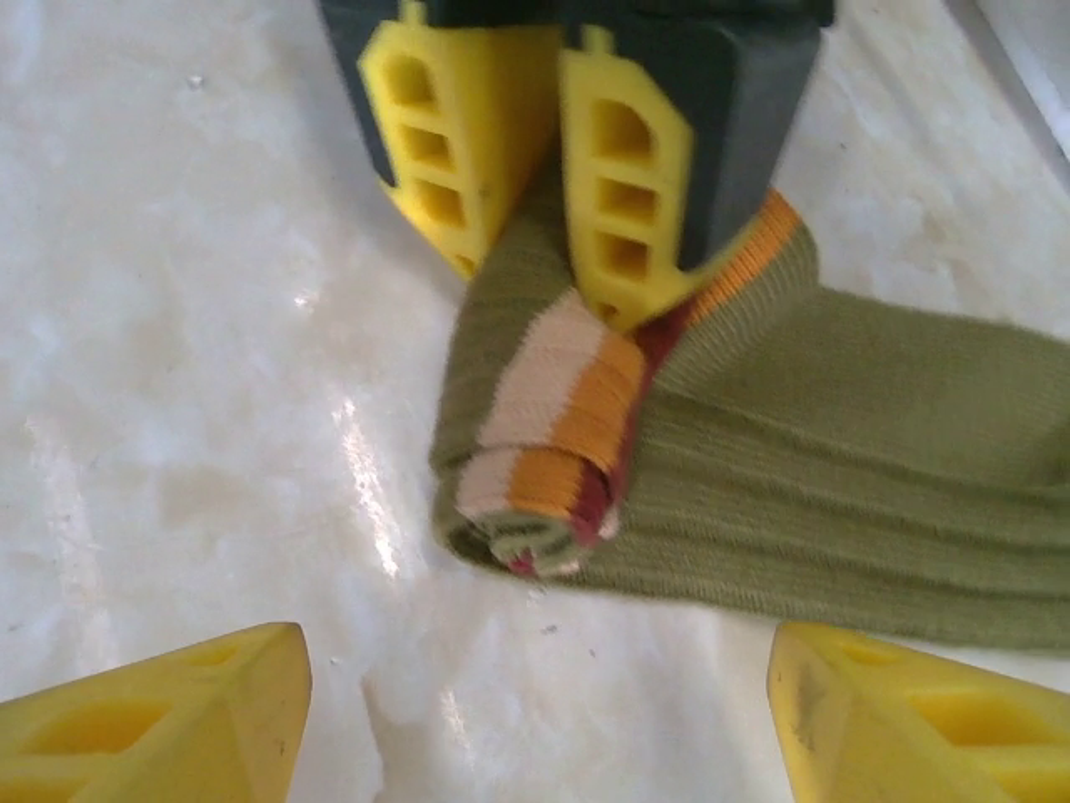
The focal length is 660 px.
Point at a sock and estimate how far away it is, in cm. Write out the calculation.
Pixel: (796, 450)
Edge pixels: (742, 608), (799, 221)
Apparent size = √((799 − 742)² + (608 − 221)²) = 391 px
Actual size ≈ 8.4 cm
Distance = focal length × actual size / apparent size = 660 × 8.4 / 391 = 14.2 cm
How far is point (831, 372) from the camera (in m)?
0.157
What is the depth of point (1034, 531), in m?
0.155
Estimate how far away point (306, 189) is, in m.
0.154
